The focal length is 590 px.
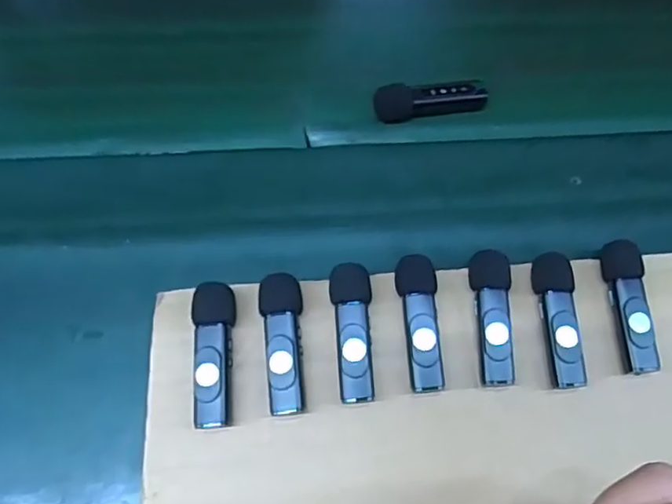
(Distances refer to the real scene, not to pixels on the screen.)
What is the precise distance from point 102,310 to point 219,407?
0.081 meters

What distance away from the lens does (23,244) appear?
0.315 m

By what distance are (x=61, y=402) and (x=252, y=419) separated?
0.088m

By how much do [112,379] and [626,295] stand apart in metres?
0.245

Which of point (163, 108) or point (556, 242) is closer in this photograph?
point (556, 242)

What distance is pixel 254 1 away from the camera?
867 mm

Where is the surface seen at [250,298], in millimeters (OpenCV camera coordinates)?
(-40, 22, 288)

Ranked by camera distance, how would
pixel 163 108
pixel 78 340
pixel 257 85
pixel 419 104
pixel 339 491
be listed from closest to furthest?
pixel 339 491
pixel 78 340
pixel 419 104
pixel 163 108
pixel 257 85

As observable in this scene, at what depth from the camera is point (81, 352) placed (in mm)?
293

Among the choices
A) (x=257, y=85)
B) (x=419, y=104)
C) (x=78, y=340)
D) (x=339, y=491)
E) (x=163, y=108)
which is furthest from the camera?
(x=257, y=85)

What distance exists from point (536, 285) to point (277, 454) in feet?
0.476

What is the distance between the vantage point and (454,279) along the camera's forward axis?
11.60 inches

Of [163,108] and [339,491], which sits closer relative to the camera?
[339,491]

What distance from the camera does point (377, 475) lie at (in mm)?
264

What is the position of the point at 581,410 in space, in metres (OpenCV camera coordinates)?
(0.115, 0.074, 0.270)

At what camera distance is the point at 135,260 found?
310 millimetres

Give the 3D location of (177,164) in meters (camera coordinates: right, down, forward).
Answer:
(-0.088, -0.049, 0.344)

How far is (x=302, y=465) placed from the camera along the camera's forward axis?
268 mm

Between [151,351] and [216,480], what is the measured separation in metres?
0.066

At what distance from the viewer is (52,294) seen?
0.305m

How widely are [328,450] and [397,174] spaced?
0.480 ft

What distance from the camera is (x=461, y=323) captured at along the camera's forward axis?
287 mm

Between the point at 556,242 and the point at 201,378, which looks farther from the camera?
the point at 556,242
